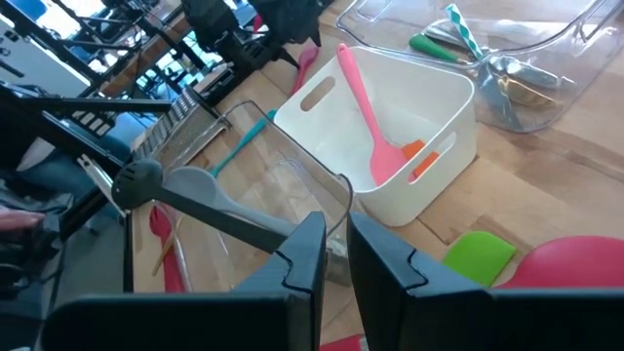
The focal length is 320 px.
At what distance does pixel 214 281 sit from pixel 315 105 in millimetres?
256

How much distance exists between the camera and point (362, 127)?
41.5 cm

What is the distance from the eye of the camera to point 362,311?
0.09 meters

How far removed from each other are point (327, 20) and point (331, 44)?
0.347 ft

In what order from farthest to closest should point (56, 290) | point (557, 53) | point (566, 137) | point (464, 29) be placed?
point (56, 290) → point (464, 29) → point (557, 53) → point (566, 137)

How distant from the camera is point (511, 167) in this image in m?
0.28

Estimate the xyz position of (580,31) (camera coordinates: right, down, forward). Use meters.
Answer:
(0.283, -0.147, 0.328)

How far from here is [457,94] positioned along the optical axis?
28.7cm

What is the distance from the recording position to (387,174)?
32.2 cm

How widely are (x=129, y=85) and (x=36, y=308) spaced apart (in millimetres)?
1986

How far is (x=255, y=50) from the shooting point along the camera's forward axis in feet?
2.20

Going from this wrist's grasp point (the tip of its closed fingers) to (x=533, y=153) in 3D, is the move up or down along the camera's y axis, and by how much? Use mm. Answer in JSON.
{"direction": "up", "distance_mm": 35}

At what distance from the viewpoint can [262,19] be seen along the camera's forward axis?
0.51 metres

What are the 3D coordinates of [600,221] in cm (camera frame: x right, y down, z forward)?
(21.3, 3.6, 23.0)

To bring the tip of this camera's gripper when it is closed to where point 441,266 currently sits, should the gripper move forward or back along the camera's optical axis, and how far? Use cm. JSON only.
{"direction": "back", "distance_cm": 4.2}

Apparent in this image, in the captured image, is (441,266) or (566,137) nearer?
(441,266)

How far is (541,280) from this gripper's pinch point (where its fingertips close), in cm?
17.3

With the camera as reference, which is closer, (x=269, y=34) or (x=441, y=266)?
(x=441, y=266)

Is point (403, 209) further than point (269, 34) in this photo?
No

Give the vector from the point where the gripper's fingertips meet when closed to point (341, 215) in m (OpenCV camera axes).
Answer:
(0.024, 0.030, 0.244)

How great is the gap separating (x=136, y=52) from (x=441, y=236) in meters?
1.70

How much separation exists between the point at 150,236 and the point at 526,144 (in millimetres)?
541

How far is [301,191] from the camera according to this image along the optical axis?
407mm

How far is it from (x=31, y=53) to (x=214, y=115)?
1.79 metres

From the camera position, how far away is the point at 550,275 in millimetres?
201

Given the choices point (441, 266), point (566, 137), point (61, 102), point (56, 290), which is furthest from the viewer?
point (56, 290)

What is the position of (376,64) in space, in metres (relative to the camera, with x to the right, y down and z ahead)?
(0.077, -0.124, 0.365)
